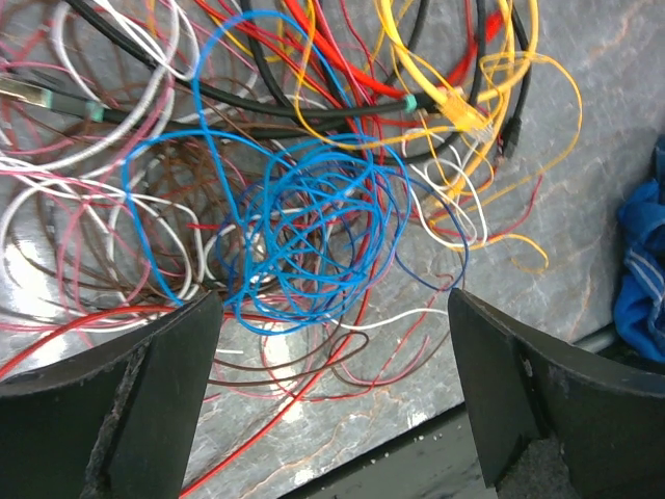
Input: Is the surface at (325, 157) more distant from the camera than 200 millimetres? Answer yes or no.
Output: yes
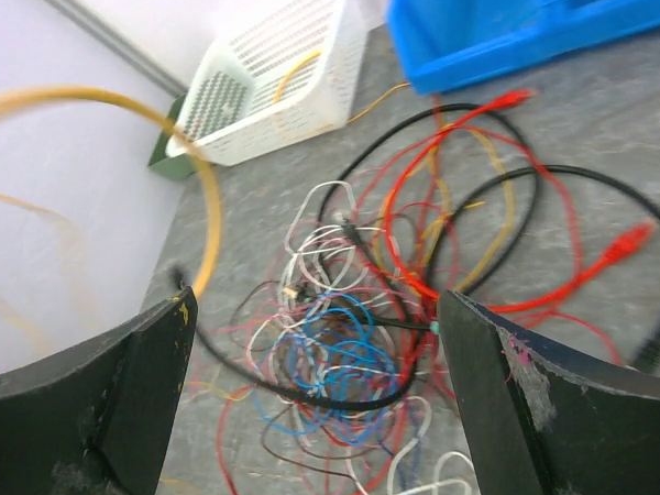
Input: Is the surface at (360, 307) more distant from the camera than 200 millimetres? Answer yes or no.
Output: yes
